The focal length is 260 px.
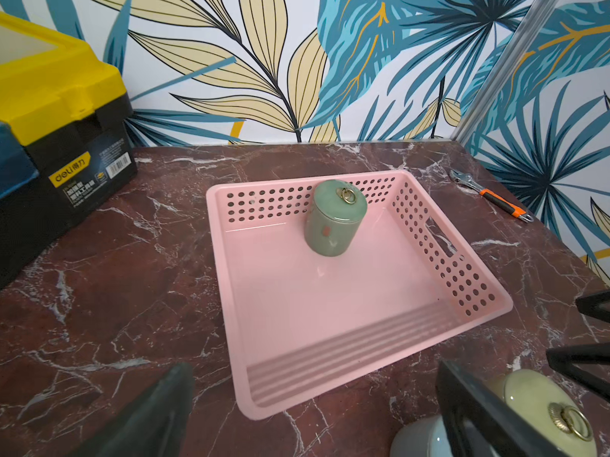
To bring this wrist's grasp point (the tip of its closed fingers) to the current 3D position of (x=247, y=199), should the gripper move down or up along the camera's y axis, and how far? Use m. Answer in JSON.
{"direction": "up", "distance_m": 0.089}

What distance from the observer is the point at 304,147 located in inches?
23.11

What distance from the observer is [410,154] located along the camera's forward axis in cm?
65.9

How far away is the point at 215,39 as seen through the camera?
43.5 centimetres

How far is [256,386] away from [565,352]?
0.923 ft

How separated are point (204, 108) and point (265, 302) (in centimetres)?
37.8

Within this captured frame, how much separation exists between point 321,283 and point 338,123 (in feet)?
1.354

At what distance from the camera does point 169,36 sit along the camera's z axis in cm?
41.3

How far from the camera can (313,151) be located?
22.93 inches

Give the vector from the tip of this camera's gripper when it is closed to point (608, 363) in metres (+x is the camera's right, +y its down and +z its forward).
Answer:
(0.208, 0.038, 0.075)

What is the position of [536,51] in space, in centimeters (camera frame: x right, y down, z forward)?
(56.3, -40.5, 60.0)

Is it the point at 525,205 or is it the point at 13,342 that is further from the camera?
the point at 525,205

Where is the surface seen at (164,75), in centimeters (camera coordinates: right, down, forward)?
(-23.9, -24.6, 44.5)

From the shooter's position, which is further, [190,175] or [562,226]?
[562,226]

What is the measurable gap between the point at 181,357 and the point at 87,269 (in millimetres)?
166

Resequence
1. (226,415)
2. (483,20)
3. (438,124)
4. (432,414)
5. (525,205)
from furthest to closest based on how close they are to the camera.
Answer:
(438,124) > (525,205) > (483,20) > (432,414) > (226,415)

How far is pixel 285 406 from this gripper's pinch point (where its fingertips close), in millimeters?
142

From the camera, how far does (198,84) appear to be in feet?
1.548

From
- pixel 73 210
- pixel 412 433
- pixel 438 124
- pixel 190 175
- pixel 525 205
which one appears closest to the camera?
pixel 412 433

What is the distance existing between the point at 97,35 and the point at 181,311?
15.59 inches

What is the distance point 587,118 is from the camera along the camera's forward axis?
53.4 centimetres

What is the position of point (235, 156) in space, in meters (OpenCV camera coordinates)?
(-0.138, -0.136, 0.521)

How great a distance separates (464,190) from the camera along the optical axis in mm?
603

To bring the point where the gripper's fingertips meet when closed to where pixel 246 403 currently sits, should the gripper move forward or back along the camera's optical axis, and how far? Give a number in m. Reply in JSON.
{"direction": "forward", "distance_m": 0.110}

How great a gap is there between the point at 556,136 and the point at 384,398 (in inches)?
27.53

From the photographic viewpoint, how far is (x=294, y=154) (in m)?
0.563

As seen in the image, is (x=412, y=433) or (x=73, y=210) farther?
(x=73, y=210)
